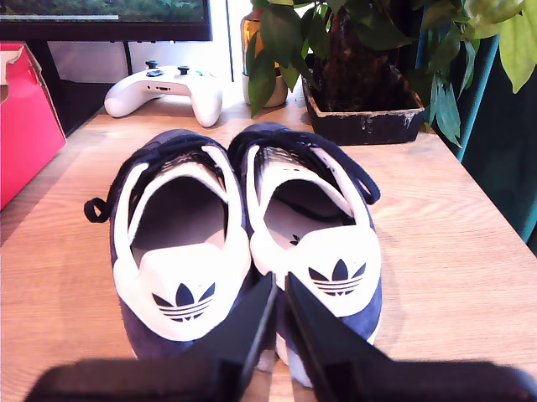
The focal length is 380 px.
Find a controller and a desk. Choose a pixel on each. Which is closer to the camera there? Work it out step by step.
Controller: at (169, 88), depth ~ 50.4 cm
Desk: at (453, 252), depth ~ 31.0 cm
Comparison: 31.0 < 50.4
Closer: desk
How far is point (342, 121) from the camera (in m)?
0.428
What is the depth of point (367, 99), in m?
0.493
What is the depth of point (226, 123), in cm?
50.5
